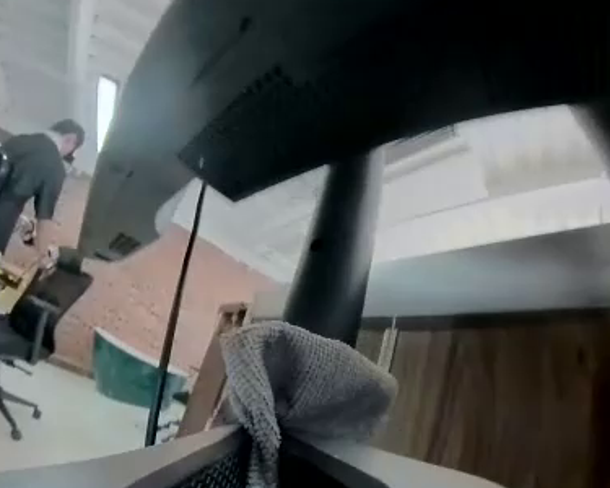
How distant is point [135, 262] from point [204, 344], in feet? Reply in plain English. Roughly 6 feet.
Along the viewing direction, how far away is point [135, 262], in feet? Reply in plain English. Around 10 feet.
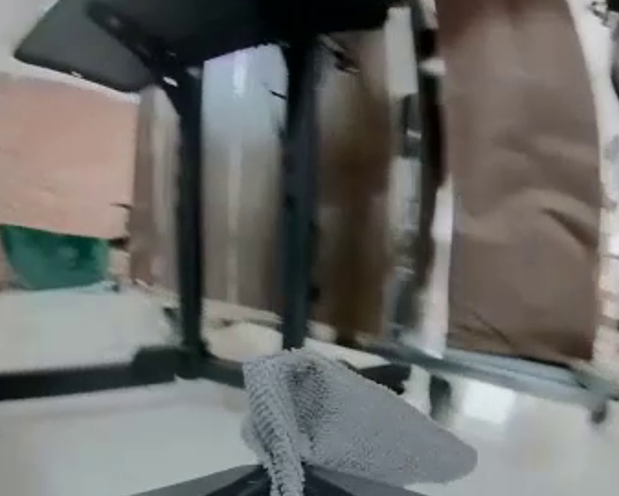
How distant is point [63, 175] from point [125, 100], in feet? Reply in plain English. Roughly 5 feet.
Along the viewing direction, how far away is point [98, 274], in feet? Reply in plain English. Around 9 feet.
